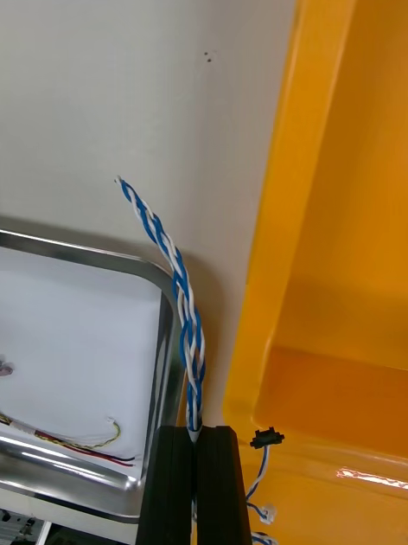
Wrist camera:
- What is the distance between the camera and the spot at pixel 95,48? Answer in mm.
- 174 mm.
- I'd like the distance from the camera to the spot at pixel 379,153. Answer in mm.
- 174 mm.
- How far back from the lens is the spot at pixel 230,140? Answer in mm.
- 183 mm.
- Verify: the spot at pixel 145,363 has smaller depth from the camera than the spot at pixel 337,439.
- No.
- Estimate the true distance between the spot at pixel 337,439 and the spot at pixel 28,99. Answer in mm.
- 249 mm.
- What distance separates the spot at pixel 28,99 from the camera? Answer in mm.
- 189 mm.
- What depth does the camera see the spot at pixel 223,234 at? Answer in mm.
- 206 mm.
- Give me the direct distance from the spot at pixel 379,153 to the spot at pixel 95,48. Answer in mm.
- 156 mm.
